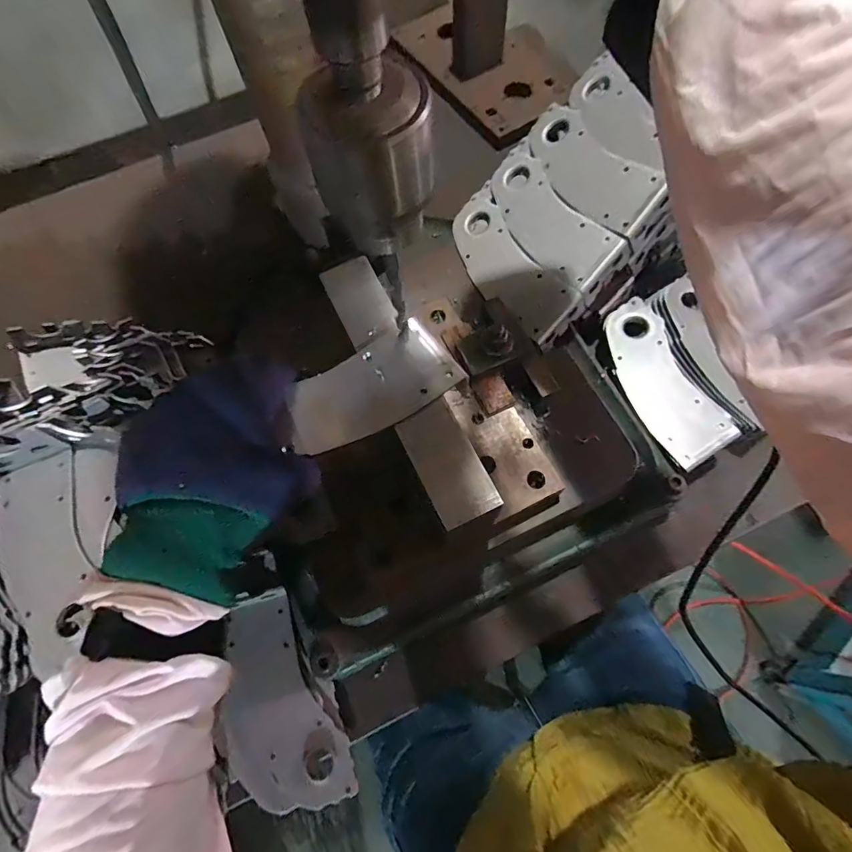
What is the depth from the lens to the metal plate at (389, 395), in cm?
31.3
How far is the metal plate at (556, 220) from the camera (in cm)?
47.1
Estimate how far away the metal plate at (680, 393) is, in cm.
46.3
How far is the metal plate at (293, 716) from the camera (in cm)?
40.0
